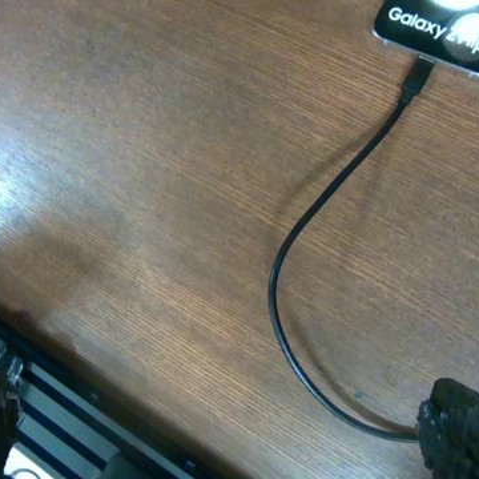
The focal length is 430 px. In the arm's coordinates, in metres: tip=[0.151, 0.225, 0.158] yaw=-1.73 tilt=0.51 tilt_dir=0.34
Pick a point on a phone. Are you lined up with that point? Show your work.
Phone: at (459, 32)
Going straight down, the gripper lands at: (297, 302)
Error right in the picture ≈ 0.087 m
Error up in the picture ≈ 0.151 m
Picture right, in the arm's axes = (cos(yaw), sin(yaw)) = (cos(-1.73), sin(-1.73)) = (-0.159, -0.987)
Picture up, in the arm's axes = (-sin(yaw), cos(yaw)) = (0.987, -0.159)
Move = error right × picture right + error up × picture up = 0.087 × (-0.159, -0.987) + 0.151 × (0.987, -0.159) = (0.135, -0.110) m
Goal = tip + move = (0.151, 0.225) + (0.135, -0.110) = (0.286, 0.115) m
Distance to move = √(0.135² + (-0.110)²) = 0.174 m
Lined up (within 0.02 m)? 0.174 ≥ 0.02, so no
